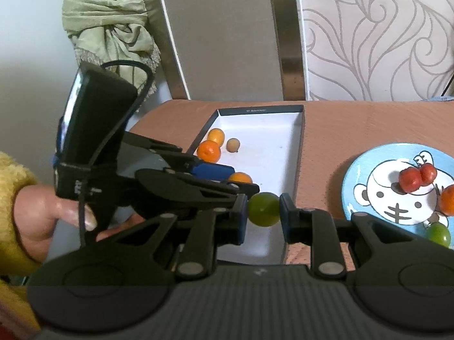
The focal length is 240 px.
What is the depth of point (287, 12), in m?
0.459
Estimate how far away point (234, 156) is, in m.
0.400
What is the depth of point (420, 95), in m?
0.544
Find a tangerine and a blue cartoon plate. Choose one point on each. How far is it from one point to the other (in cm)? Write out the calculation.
Tangerine: pixel (208, 151), depth ≈ 37.5 cm
Blue cartoon plate: pixel (369, 190), depth ≈ 29.2 cm
Difference in the image plane ≈ 23.4 cm
Depth difference = 37.5 − 29.2 = 8.3 cm
Total distance = √(difference in the image plane² + depth difference²) = √(23.4² + 8.3²) = 24.8 cm
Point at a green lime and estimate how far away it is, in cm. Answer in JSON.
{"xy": [438, 233], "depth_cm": 19.5}
